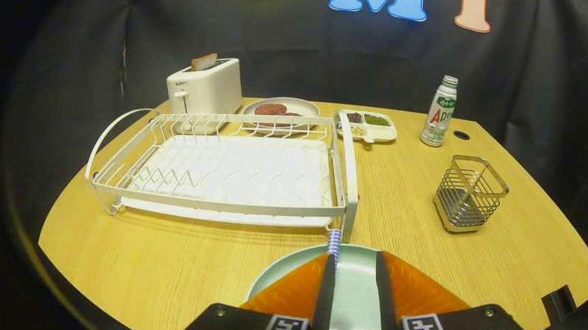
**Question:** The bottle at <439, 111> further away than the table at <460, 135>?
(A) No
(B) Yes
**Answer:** (A)

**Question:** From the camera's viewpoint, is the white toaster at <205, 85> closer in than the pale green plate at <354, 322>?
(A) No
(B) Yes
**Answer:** (A)

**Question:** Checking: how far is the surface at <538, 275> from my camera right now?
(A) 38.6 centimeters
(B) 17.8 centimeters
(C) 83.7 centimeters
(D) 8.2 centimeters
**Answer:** (B)

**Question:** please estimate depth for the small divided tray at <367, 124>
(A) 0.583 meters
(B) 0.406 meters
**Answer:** (A)

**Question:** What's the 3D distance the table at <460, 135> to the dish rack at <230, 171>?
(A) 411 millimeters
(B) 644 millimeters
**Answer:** (B)

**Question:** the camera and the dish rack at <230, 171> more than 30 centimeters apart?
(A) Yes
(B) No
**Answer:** (A)

